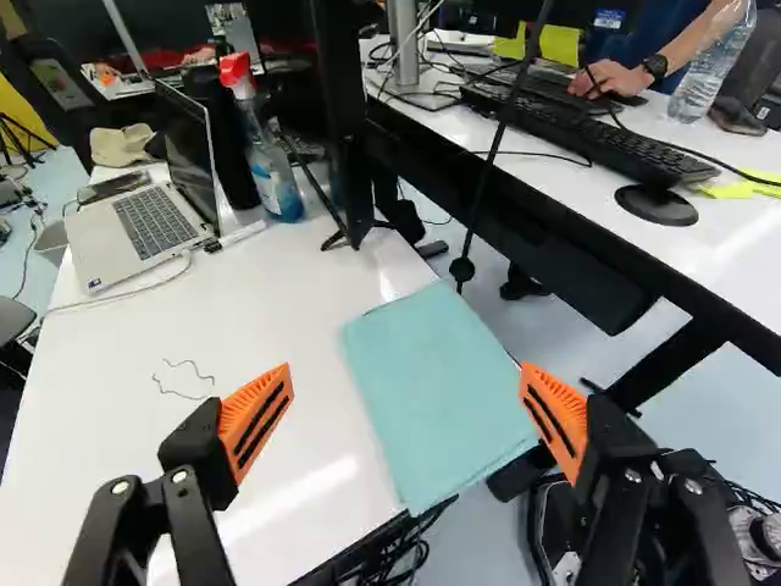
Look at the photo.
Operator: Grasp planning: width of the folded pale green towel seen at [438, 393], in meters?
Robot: about 0.191 m
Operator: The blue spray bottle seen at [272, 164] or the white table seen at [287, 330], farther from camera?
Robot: the blue spray bottle
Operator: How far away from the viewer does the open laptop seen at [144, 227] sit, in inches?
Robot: about 22.3 in
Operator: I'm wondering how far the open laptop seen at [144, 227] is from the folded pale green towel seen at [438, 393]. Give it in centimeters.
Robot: about 64.7 cm
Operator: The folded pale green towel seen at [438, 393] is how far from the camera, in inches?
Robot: about 13.5 in
